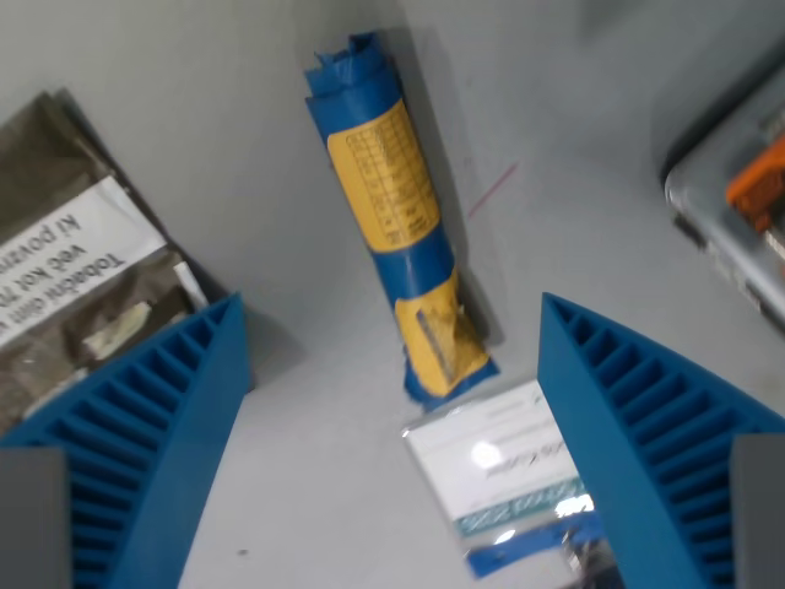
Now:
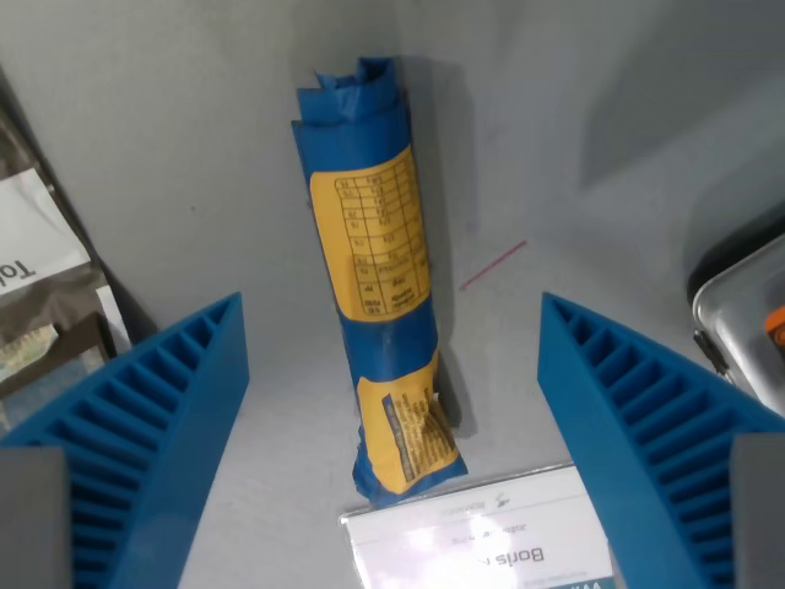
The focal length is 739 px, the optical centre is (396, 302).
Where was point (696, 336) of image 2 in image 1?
[674, 220]
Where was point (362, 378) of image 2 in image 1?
[397, 301]
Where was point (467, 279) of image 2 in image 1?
[473, 206]
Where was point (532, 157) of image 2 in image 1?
[507, 93]
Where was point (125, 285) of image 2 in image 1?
[196, 258]
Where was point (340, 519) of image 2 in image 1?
[402, 433]
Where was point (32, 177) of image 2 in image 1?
[110, 183]
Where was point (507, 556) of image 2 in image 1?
[550, 447]
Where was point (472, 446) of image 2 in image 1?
[502, 352]
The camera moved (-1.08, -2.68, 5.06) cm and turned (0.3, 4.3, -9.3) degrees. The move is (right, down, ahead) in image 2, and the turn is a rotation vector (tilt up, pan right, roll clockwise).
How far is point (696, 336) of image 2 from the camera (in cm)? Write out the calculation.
Same point in image 1: (674, 220)
Lens distortion: small
With the camera's turn undone = (674, 220) rotated by (-0.3, -4.3, 9.3) degrees = (621, 266)
Disparity in x = 621 - 696 = -75 px
Pixels from centre = 621 - 396 = 225 px
Depth = (focal length * move right - pixels from centre * move ahead) / disparity = (739 * (-1.08) - 225 * 5.06) / (-75) = (-798.12 - 1138.5) / (-75) = -1936.62 / (-75) = 25.8 cm
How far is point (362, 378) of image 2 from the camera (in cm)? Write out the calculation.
Same point in image 1: (397, 301)
Lens distortion: small
With the camera's turn undone = (397, 301) rotated by (-0.3, -4.3, 9.3) degrees = (342, 301)
Disparity in y = 301 - 378 = -77 px
Pixels from centre = 301 - 302 = -1 px
Depth = (focal length * move down - pixels from centre * move ahead) / disparity = (739 * (-2.68) - (-1) * 5.06) / (-77) = (-1980.52 - (-5.06)) / (-77) = -1975.46 / (-77) = 25.7 cm
